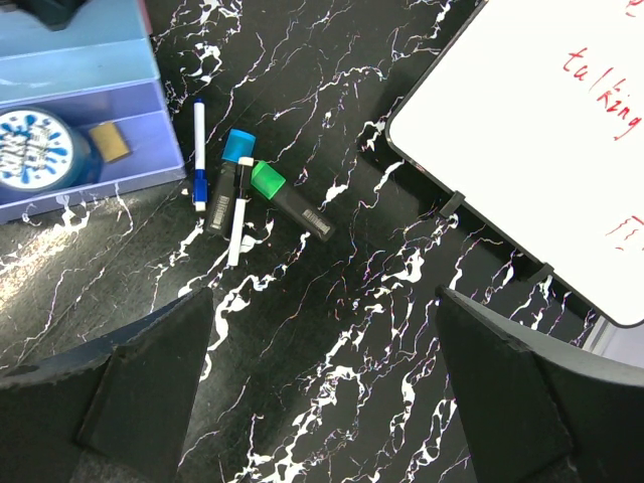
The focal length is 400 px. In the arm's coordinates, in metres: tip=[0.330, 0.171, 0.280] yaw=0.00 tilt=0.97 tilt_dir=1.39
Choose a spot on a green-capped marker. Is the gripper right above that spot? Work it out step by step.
Green-capped marker: at (286, 196)
Spot straight below the gripper: (258, 283)
Error right in the image ~ 0.026 m
Error up in the image ~ 0.088 m
Image right, in the arm's axes = (cos(yaw), sin(yaw)) = (cos(0.00), sin(0.00)) = (1.000, 0.000)
Image up, in the arm's axes = (-sin(yaw), cos(yaw)) = (0.000, 1.000)
Move = error right * image right + error up * image up = 0.026 * (1.000, 0.000) + 0.088 * (0.000, 1.000) = (0.026, 0.088) m
New position = tip + move = (0.330, 0.171) + (0.026, 0.088) = (0.356, 0.259) m
Length of the move = sqrt(0.026**2 + 0.088**2) = 0.092 m
Lined up (within 0.02 m)? 0.092 >= 0.02, so no
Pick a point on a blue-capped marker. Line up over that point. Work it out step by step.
Blue-capped marker: at (233, 171)
Spot straight below the gripper: (258, 283)
Error right in the image ~ -0.027 m
Error up in the image ~ 0.111 m
Image right, in the arm's axes = (cos(yaw), sin(yaw)) = (cos(0.00), sin(0.00)) = (1.000, 0.000)
Image up, in the arm's axes = (-sin(yaw), cos(yaw)) = (0.000, 1.000)
Move = error right * image right + error up * image up = -0.027 * (1.000, 0.000) + 0.111 * (0.000, 1.000) = (-0.027, 0.111) m
New position = tip + move = (0.330, 0.171) + (-0.027, 0.111) = (0.303, 0.282) m
Length of the move = sqrt((-0.027)**2 + 0.111**2) = 0.114 m
Already lined up (within 0.02 m)? 0.114 >= 0.02, so no
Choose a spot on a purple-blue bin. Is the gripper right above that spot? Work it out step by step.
Purple-blue bin: at (151, 121)
Spot straight below the gripper: (258, 283)
Error right in the image ~ -0.105 m
Error up in the image ~ 0.157 m
Image right, in the arm's axes = (cos(yaw), sin(yaw)) = (cos(0.00), sin(0.00)) = (1.000, 0.000)
Image up, in the arm's axes = (-sin(yaw), cos(yaw)) = (0.000, 1.000)
Move = error right * image right + error up * image up = -0.105 * (1.000, 0.000) + 0.157 * (0.000, 1.000) = (-0.105, 0.157) m
New position = tip + move = (0.330, 0.171) + (-0.105, 0.157) = (0.225, 0.328) m
Length of the move = sqrt((-0.105)**2 + 0.157**2) = 0.189 m
Lined up (within 0.02 m)? 0.189 >= 0.02, so no
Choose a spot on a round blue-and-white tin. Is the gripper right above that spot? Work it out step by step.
Round blue-and-white tin: at (35, 151)
Spot straight below the gripper: (258, 283)
Error right in the image ~ -0.171 m
Error up in the image ~ 0.100 m
Image right, in the arm's axes = (cos(yaw), sin(yaw)) = (cos(0.00), sin(0.00)) = (1.000, 0.000)
Image up, in the arm's axes = (-sin(yaw), cos(yaw)) = (0.000, 1.000)
Move = error right * image right + error up * image up = -0.171 * (1.000, 0.000) + 0.100 * (0.000, 1.000) = (-0.171, 0.100) m
New position = tip + move = (0.330, 0.171) + (-0.171, 0.100) = (0.159, 0.271) m
Length of the move = sqrt((-0.171)**2 + 0.100**2) = 0.198 m
Lined up (within 0.02 m)? 0.198 >= 0.02, so no
